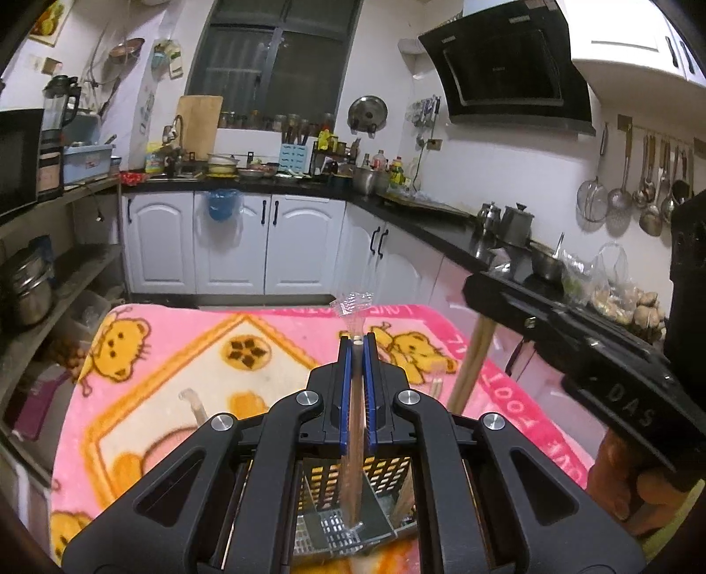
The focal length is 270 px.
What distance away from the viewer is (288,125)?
1.656 metres

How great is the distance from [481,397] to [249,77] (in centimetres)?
225.9

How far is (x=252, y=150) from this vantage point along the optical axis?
1.609 meters

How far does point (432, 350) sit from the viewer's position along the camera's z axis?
1.791 ft

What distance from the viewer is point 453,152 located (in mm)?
1427

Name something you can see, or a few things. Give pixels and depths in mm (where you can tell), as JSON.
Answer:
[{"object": "loose wrapped utensil", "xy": [197, 405]}, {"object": "pink bear-print blanket", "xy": [185, 366], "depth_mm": 367}, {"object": "perforated black utensil basket", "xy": [379, 519]}]

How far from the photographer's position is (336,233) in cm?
151.4

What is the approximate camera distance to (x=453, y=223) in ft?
3.544

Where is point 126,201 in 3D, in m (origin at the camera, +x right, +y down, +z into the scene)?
(-1.159, -0.410, 0.991)

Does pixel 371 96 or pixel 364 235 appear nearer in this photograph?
pixel 364 235

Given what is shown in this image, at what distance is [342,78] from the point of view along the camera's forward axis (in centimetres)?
162.2

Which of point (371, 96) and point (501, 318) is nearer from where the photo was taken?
point (501, 318)

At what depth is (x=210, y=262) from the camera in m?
1.333

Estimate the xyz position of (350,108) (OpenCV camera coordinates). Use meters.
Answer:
(-0.016, -1.250, 1.690)

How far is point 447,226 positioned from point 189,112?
1739mm

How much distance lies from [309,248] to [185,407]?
4.118ft

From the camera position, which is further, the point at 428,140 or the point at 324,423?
the point at 428,140

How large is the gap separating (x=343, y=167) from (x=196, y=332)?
157.1cm
